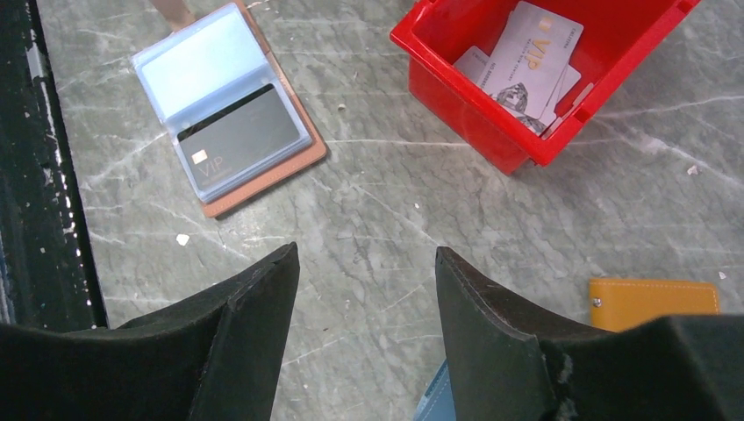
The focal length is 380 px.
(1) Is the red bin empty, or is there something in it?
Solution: It isn't empty; a few pale cards are lying inside it.
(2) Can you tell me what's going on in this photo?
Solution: Two black gripper fingers reach over a grey marbled surface that has a red bin holding cards, a pale holder with a dark grey card marked VIP, and partly visible orange and blue items near the bottom right.
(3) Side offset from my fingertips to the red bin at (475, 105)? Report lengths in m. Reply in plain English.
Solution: The arm's lateral step to align the jaws with the red bin at (475, 105) is 0.060 meters to the right.
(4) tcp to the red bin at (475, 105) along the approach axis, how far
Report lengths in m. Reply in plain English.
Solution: In the gripper's forward direction, the gap from the tips to the red bin at (475, 105) measures 0.102 meters.
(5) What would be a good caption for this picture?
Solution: A robot's black gripper hovers over a grey marbled surface with a red bin of cards.
